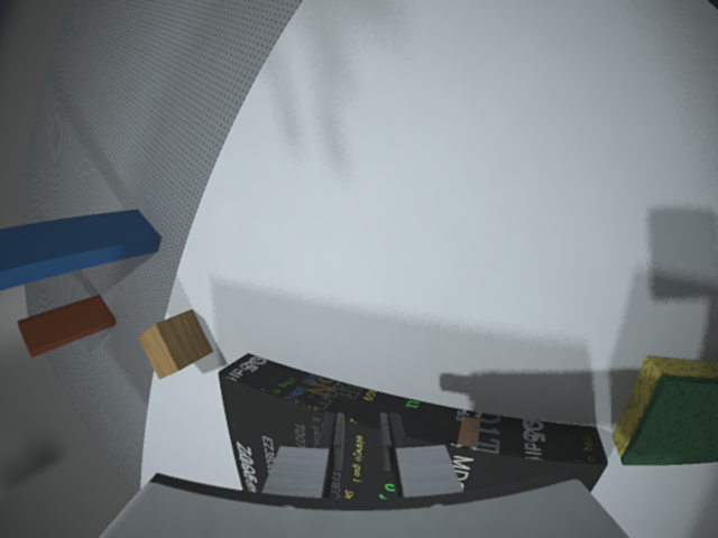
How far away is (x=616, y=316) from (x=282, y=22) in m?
1.338

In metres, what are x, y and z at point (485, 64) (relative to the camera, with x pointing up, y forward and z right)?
(0.100, 0.132, 0.061)

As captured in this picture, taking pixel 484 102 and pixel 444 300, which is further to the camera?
pixel 444 300

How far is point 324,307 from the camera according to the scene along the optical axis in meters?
0.193

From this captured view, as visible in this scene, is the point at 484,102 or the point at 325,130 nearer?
the point at 484,102

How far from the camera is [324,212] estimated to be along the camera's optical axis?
0.591ft

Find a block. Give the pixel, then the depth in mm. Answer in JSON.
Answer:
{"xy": [175, 343], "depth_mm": 214}

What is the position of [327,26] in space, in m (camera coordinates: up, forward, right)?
(0.141, 0.156, -0.019)

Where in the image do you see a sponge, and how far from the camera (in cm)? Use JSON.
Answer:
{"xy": [670, 415], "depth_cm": 10.1}

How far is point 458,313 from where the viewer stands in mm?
164

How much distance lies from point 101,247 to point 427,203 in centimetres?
148.6

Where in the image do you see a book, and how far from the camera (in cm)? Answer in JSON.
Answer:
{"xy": [469, 436], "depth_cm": 14.9}

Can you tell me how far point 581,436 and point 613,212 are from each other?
0.394 ft

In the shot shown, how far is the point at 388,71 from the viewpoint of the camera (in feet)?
0.494

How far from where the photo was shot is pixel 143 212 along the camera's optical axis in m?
1.463

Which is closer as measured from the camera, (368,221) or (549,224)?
(549,224)

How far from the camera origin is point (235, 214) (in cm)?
20.5

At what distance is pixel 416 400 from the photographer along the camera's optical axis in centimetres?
18.2

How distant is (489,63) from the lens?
0.431 ft

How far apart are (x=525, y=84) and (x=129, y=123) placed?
1.997 m
